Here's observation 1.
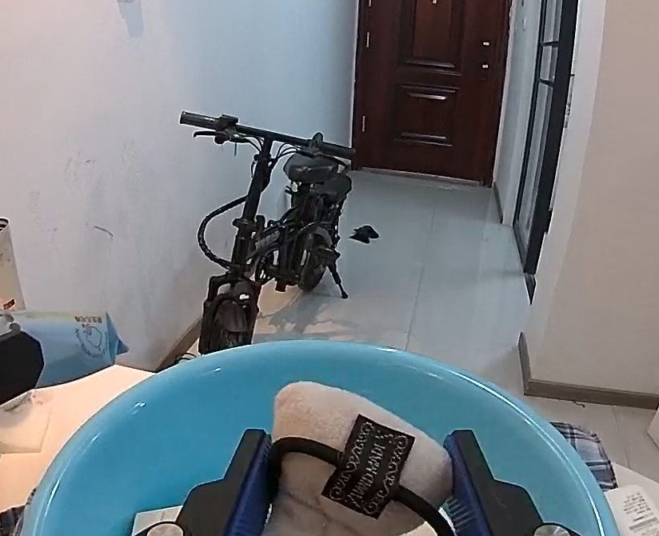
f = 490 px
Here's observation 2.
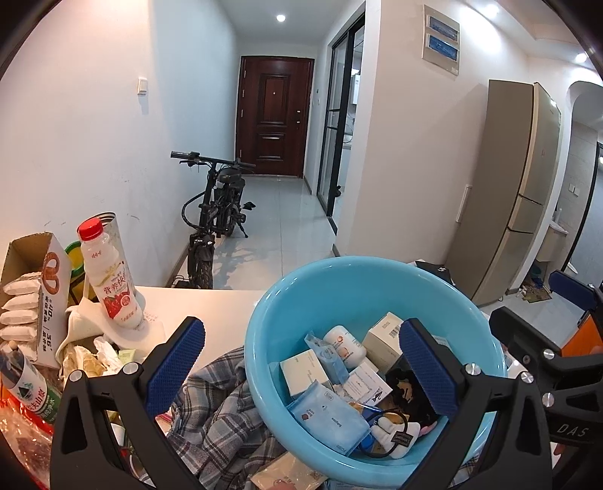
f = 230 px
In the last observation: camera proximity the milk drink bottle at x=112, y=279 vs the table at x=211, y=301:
the milk drink bottle
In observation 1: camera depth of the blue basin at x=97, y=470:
0.24 m
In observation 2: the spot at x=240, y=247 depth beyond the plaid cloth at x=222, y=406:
1.71 m
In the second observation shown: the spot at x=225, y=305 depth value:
0.39 m
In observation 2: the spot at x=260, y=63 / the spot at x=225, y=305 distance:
3.94 m
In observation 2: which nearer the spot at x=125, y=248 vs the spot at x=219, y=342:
the spot at x=219, y=342
